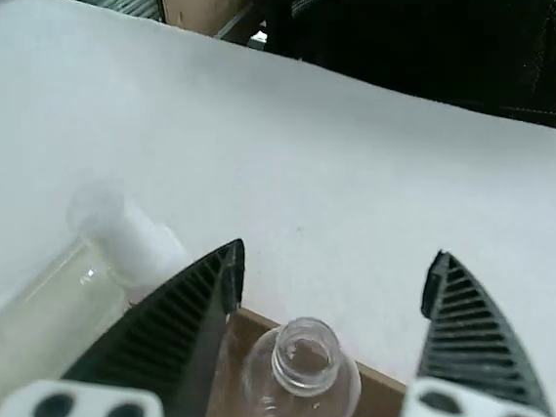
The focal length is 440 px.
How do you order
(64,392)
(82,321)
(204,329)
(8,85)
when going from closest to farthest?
(64,392) → (204,329) → (82,321) → (8,85)

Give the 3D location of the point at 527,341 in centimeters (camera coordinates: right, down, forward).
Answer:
(14.7, 7.8, 26.3)

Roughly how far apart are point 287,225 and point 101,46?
0.314 m

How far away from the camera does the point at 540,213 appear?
0.334 m

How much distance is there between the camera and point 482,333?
0.096 meters

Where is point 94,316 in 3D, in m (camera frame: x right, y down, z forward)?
(-0.108, 0.064, 0.259)

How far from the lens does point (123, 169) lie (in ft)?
1.135

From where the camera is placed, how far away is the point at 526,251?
1.017ft

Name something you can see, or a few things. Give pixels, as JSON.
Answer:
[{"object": "open-necked bottle", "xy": [302, 365]}]

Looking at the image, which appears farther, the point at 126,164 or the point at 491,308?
the point at 126,164

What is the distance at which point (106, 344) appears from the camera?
0.087 metres

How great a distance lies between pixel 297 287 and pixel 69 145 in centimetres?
22.6

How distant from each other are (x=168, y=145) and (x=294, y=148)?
0.106 meters

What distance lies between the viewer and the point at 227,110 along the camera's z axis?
1.326ft

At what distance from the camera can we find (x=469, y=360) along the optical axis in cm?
8.8

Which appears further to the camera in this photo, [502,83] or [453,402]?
[502,83]

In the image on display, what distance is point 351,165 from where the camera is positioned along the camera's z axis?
0.361m

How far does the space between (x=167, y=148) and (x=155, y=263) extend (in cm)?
25.3
